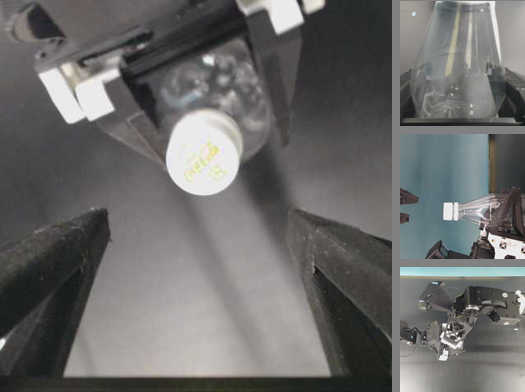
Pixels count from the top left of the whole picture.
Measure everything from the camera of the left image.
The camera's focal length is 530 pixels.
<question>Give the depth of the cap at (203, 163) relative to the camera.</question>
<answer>Approximately 21.7 centimeters.</answer>
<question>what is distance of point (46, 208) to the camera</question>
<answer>I'd say 45.3 centimeters.</answer>
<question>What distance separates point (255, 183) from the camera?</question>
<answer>I'd estimate 42.4 centimeters.</answer>
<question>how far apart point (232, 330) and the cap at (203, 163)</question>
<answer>Best guess: 29.2 centimeters.</answer>
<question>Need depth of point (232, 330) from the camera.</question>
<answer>47.5 centimeters or so.</answer>
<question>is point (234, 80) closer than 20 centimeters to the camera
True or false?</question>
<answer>False.</answer>
